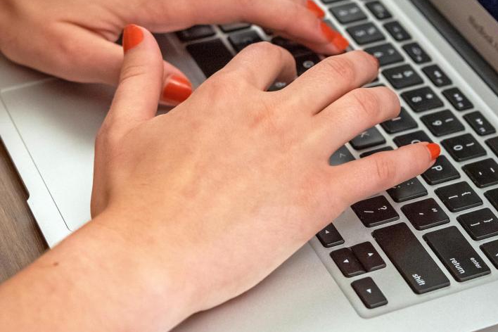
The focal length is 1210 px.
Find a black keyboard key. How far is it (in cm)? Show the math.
Pixel: (411, 258)
Edge pixels: (383, 228), (437, 288)
Span in the image = sqrt((437 - 383)^2 + (288 - 228)^2) = 81 px
Real span: about 3.0 cm
Depth = focal length * real span / span in the image = 1210 * 3.0 / 81 = 44.8 cm
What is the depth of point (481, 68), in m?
0.541
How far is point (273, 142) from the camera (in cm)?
45.2
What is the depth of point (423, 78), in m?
0.533
